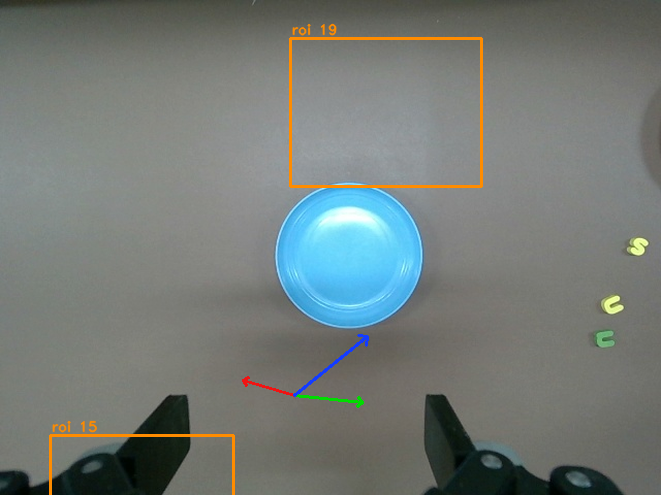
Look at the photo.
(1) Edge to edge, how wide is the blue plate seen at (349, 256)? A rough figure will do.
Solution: 20 cm
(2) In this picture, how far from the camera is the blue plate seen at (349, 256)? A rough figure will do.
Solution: 56 cm
